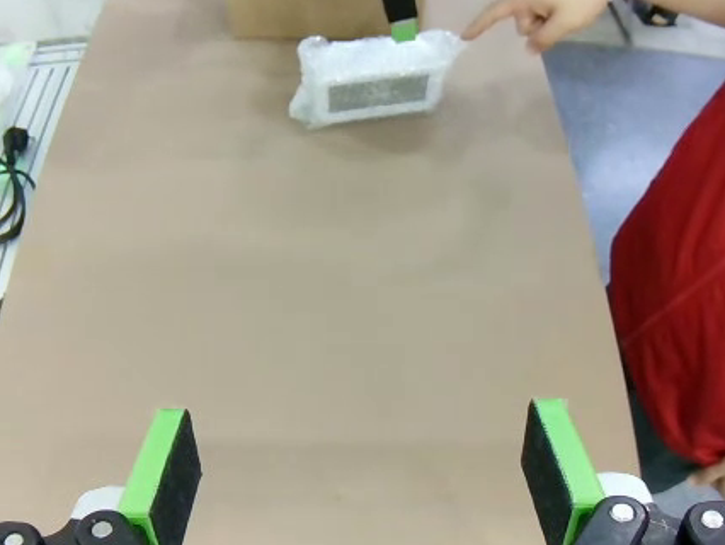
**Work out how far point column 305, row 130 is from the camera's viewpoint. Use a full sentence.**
The distance from the camera to point column 305, row 130 is 669 millimetres.

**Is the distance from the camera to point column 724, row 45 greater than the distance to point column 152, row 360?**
Yes.

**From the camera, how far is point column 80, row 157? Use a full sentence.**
The range from the camera to point column 80, row 157 is 646 millimetres.

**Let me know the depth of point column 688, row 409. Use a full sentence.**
The range from the camera to point column 688, row 409 is 605 millimetres.

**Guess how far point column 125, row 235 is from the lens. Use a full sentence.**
Measured from the camera, point column 125, row 235 is 596 millimetres away.

